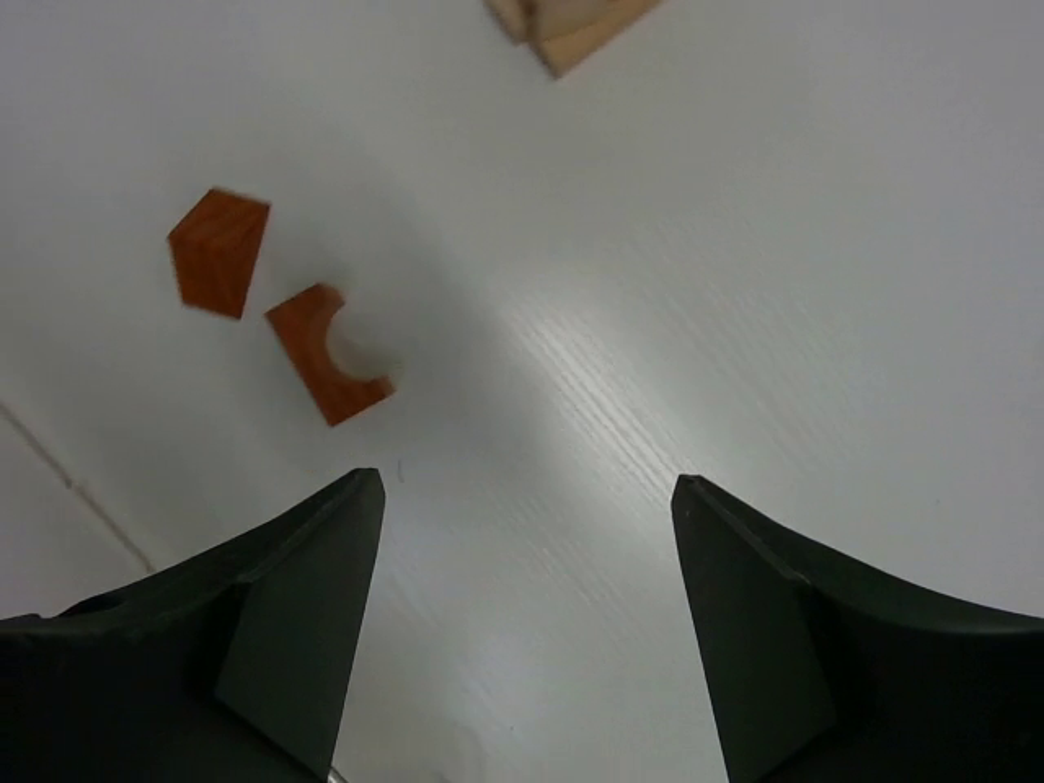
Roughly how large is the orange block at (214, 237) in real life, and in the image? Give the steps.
Real size ≈ 5.7 cm
Edge pixels: (197, 307), (227, 191)
Size in pixels = sqrt((227 - 197)^2 + (307 - 191)^2) = 120 px
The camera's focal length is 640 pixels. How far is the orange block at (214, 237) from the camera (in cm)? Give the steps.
Distance = focal length * real size / size in pixels = 640 * 5.7 / 120 = 30.4 cm
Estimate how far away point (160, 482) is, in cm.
31.5
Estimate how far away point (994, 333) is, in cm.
33.6
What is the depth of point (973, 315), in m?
0.34
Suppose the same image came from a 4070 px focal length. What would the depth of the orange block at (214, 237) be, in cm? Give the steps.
Distance = focal length * real size / size in pixels = 4070 * 5.7 / 120 = 193.3 cm
